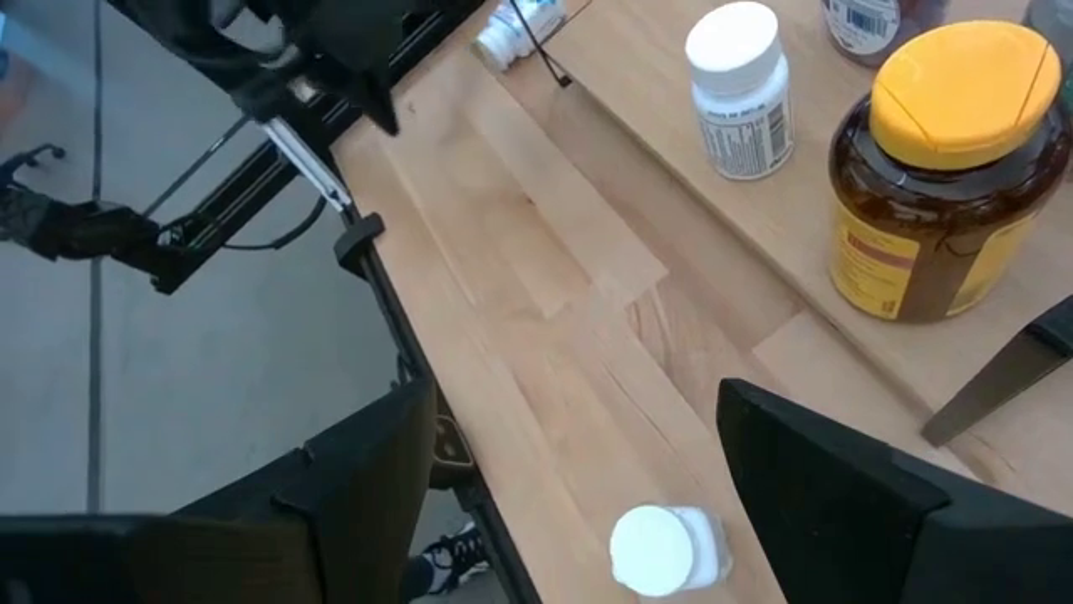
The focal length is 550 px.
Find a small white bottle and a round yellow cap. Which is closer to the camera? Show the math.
Small white bottle: pixel (740, 67), depth: about 26.8 cm
Round yellow cap: pixel (966, 83), depth: about 16.7 cm
Depths: 16.7 < 26.8
Answer: round yellow cap
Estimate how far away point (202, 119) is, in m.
2.887
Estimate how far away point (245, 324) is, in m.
2.030
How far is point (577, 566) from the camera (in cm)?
34.2
